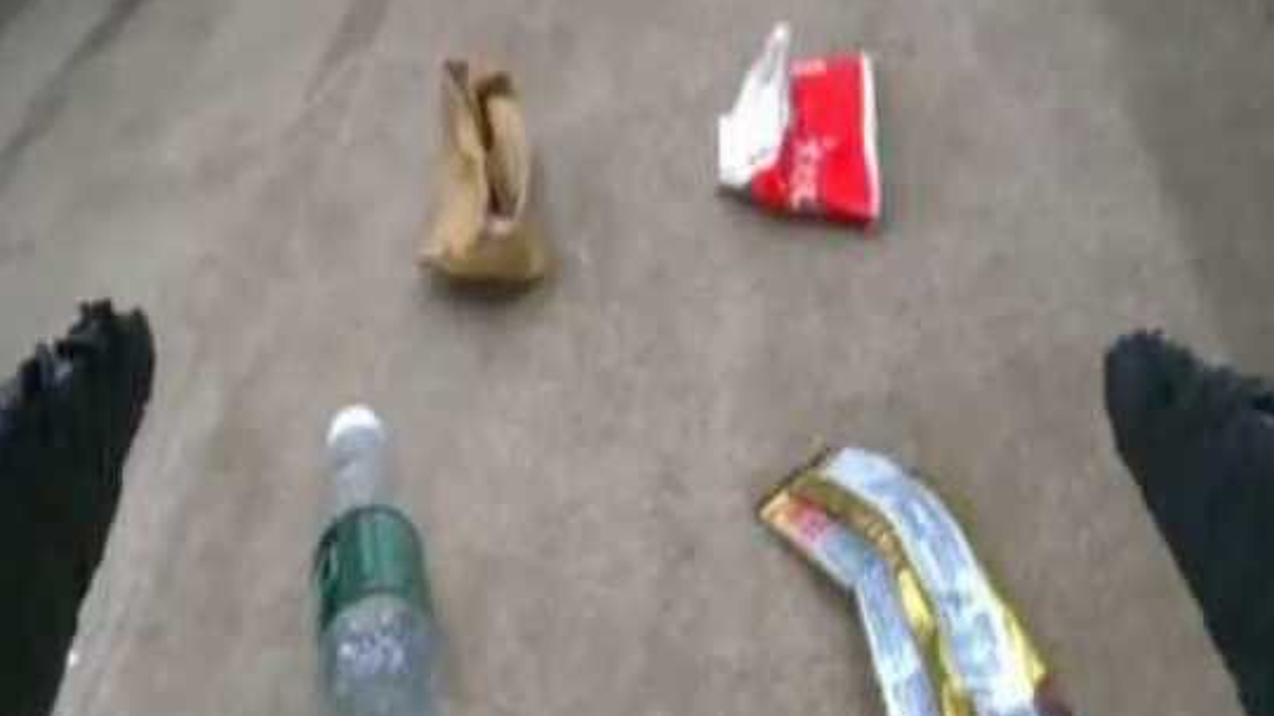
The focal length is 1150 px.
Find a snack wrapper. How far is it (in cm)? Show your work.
Location: (945, 667)
Edges: (878, 689), (1019, 619)
Apparent span = sqrt((1019 - 878)^2 + (689 - 619)^2) = 157 px
Actual span: about 6.9 cm
Distance from the camera = focal length * actual span / apparent span = 1150 * 6.9 / 157 = 50.5 cm
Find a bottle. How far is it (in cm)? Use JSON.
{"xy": [373, 613], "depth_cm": 53.4}
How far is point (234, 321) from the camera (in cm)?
83.4
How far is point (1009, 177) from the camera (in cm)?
72.3
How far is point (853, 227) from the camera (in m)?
0.728
